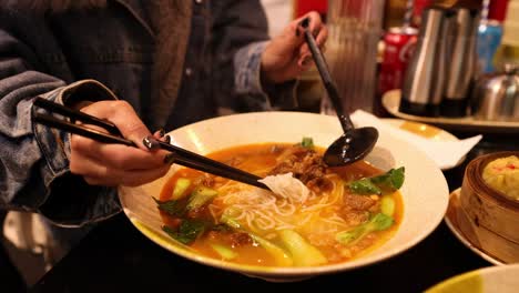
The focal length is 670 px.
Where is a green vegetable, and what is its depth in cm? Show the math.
Pixel: (260, 241)
Endpoints: (222, 214), (291, 264)
Span in the image = sqrt((291 - 222)**2 + (264 - 214)**2) = 85 px
Physical span ~ 7.0 cm
Distance = focal length * physical span / span in the image = 670 * 7.0 / 85 = 55.2 cm
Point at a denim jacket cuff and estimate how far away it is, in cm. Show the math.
Pixel: (58, 167)
Endpoints: (68, 86), (73, 224)
Span in the image = sqrt((73 - 68)**2 + (224 - 86)**2) = 138 px
Physical span ~ 12.5 cm
Distance = focal length * physical span / span in the image = 670 * 12.5 / 138 = 60.7 cm
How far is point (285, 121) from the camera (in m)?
0.73
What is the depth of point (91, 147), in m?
0.51
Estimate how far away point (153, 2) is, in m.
0.77
